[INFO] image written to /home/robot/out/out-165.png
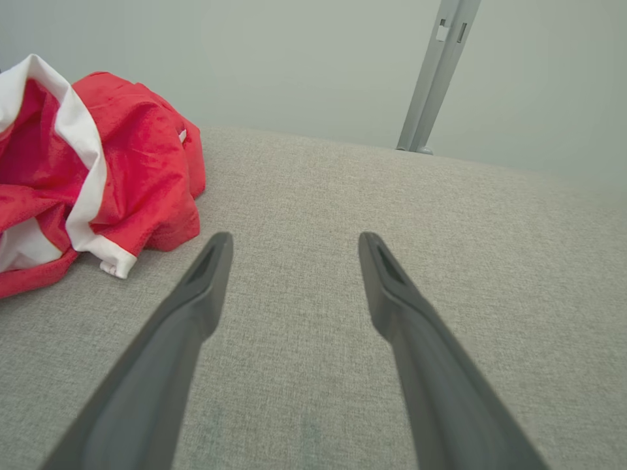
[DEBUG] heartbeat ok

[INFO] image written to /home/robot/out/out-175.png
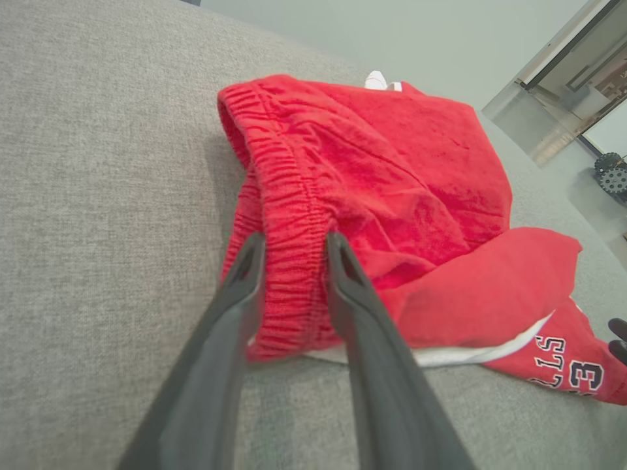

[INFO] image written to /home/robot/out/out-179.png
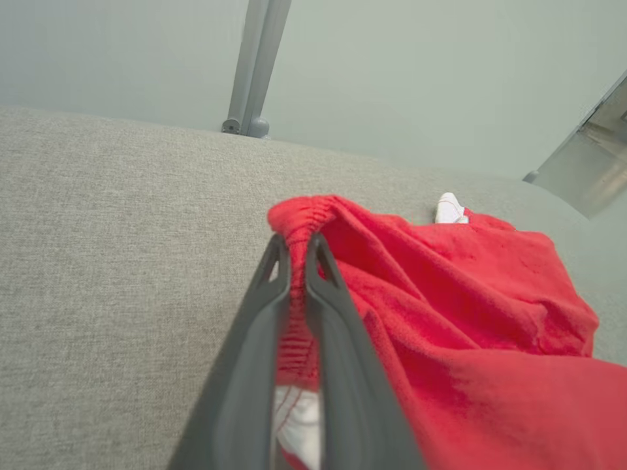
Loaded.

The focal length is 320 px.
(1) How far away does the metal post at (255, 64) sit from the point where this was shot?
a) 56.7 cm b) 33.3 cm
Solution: a) 56.7 cm
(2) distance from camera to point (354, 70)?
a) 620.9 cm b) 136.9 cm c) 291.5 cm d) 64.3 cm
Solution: d) 64.3 cm
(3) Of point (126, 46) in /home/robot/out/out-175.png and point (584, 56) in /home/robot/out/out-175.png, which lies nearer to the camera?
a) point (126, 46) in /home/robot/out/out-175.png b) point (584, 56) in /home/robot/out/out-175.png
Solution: a) point (126, 46) in /home/robot/out/out-175.png
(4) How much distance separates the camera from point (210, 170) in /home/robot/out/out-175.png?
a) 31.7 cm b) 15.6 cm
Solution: b) 15.6 cm
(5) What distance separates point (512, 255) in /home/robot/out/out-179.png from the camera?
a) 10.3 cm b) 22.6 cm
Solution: b) 22.6 cm
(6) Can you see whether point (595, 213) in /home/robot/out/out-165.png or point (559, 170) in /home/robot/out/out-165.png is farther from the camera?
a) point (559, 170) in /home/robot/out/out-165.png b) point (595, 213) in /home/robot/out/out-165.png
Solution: a) point (559, 170) in /home/robot/out/out-165.png
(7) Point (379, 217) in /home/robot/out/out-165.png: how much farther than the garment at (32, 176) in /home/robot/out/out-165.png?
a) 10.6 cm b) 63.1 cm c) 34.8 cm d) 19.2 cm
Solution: a) 10.6 cm
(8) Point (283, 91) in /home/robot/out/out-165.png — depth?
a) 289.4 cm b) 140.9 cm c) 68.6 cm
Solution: c) 68.6 cm
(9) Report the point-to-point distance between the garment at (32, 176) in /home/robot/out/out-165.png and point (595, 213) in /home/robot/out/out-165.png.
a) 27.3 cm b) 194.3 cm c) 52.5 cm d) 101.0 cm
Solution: c) 52.5 cm
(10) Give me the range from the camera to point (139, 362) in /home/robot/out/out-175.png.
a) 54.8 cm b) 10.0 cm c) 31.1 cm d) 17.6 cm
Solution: b) 10.0 cm
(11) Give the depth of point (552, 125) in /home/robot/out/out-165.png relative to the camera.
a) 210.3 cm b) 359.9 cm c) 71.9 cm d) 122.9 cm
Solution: c) 71.9 cm
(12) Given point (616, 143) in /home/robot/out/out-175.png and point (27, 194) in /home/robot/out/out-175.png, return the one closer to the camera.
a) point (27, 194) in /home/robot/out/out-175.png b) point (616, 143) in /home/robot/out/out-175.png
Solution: a) point (27, 194) in /home/robot/out/out-175.png
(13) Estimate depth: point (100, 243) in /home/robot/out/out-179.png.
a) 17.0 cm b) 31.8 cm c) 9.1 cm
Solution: a) 17.0 cm
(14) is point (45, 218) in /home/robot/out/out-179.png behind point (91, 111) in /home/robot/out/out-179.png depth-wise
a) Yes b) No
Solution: b) No
